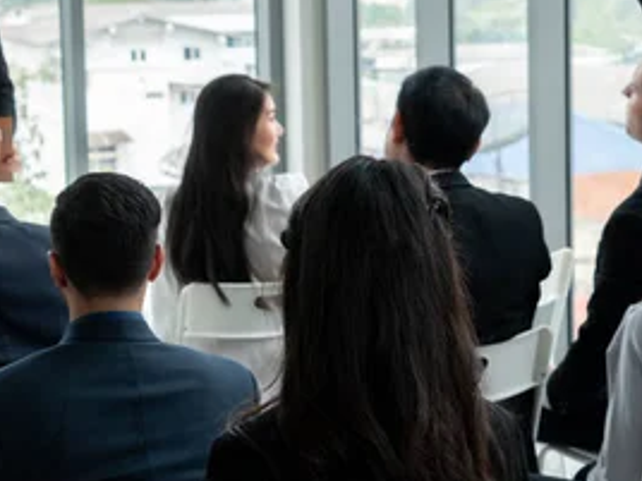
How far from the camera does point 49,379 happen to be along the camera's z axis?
247 cm

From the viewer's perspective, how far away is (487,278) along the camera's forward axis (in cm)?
384

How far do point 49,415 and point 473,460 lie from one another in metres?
0.72

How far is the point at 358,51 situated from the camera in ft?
24.1

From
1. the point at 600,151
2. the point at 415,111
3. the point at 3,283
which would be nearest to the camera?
the point at 3,283

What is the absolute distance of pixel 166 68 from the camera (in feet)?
24.3

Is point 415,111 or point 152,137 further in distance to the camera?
point 152,137

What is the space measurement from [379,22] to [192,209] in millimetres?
3042

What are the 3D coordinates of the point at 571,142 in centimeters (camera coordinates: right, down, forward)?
(88, -35, 608)

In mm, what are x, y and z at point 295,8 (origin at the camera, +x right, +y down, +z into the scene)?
(-109, -1002, 7384)

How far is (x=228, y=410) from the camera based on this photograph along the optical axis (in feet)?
8.42

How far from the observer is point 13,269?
3.24 meters

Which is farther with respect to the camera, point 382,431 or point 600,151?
point 600,151

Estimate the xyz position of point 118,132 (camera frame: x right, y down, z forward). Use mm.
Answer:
(-876, -467, 7375)

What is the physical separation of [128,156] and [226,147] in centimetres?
318

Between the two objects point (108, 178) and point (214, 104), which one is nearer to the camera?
point (108, 178)

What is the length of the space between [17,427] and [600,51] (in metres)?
3.84

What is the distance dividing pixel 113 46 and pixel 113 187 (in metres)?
4.65

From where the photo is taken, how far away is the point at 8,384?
8.07ft

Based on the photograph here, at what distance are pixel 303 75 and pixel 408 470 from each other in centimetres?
556

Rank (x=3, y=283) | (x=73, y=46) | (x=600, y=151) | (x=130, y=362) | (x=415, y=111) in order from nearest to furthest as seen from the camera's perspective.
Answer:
(x=130, y=362) → (x=3, y=283) → (x=415, y=111) → (x=600, y=151) → (x=73, y=46)

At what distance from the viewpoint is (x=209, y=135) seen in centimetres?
430

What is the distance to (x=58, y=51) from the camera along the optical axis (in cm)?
722
